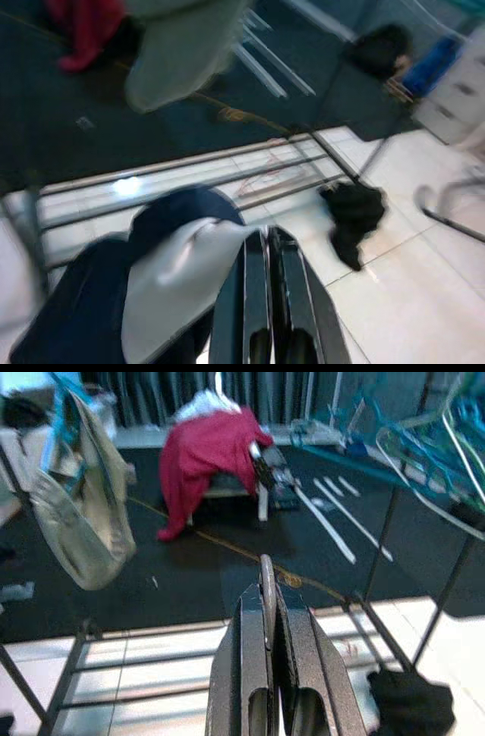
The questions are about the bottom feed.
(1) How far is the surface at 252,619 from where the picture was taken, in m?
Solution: 0.081 m.
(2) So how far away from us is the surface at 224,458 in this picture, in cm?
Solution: 152.6 cm.
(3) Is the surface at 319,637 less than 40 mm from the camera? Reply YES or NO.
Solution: NO.
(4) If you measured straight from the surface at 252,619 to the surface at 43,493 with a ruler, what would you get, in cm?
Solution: 40.9 cm.
